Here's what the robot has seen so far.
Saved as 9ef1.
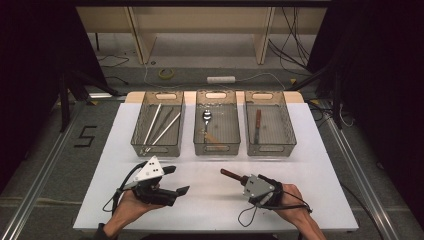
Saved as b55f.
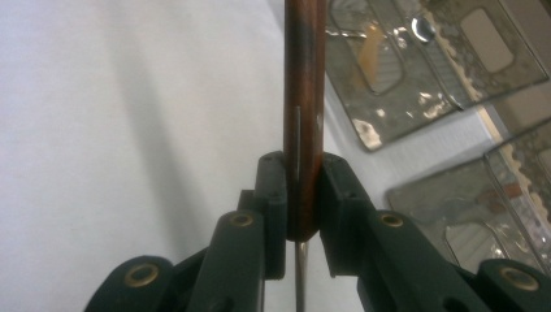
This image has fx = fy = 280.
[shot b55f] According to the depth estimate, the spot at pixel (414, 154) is 265 millimetres from the camera.
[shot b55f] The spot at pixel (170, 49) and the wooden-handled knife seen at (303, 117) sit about 134 millimetres from each other.
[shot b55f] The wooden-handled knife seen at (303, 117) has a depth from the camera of 77 millimetres.
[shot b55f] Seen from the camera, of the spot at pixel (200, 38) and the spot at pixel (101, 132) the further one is the spot at pixel (200, 38).
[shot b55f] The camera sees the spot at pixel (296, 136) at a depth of 77 millimetres.
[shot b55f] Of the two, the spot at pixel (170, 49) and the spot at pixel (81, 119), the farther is the spot at pixel (170, 49).
